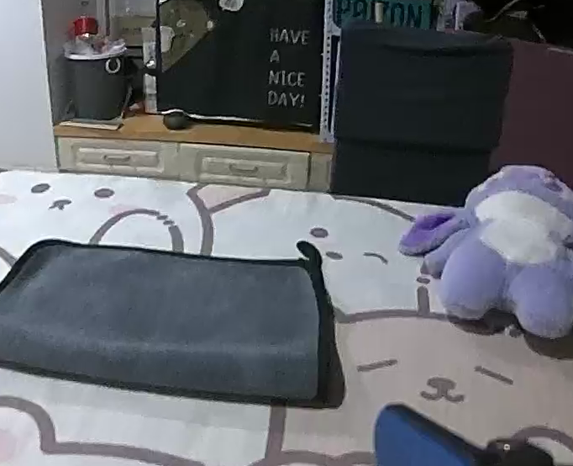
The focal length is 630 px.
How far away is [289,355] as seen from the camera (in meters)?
0.47

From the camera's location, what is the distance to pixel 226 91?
2306 millimetres

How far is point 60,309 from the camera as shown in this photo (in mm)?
513

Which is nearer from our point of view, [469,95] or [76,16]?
[469,95]

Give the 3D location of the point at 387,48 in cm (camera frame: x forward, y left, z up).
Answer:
(125.2, -21.8, 38.0)

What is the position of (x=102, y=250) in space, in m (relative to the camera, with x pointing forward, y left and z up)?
(0.609, 0.183, -0.017)

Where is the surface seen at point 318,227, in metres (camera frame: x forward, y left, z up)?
(0.694, -0.035, 0.006)

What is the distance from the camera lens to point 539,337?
21.59 inches

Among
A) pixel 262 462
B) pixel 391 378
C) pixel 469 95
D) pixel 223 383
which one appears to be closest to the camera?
pixel 262 462

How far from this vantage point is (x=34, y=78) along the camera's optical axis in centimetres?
222.5

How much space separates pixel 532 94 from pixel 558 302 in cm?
154.0

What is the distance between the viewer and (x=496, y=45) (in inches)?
49.36

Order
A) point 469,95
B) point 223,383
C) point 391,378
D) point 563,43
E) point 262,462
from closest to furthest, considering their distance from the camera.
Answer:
1. point 262,462
2. point 223,383
3. point 391,378
4. point 469,95
5. point 563,43

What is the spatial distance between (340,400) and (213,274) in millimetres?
188

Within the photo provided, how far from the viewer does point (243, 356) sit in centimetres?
46.4

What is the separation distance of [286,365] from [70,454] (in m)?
0.17

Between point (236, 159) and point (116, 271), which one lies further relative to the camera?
point (236, 159)

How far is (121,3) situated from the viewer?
99.07 inches

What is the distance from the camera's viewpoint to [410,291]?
60.1 centimetres

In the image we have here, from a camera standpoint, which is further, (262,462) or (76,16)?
(76,16)

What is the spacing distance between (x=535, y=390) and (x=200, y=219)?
0.40m

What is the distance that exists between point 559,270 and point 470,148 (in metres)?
0.87

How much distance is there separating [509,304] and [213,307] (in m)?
0.26
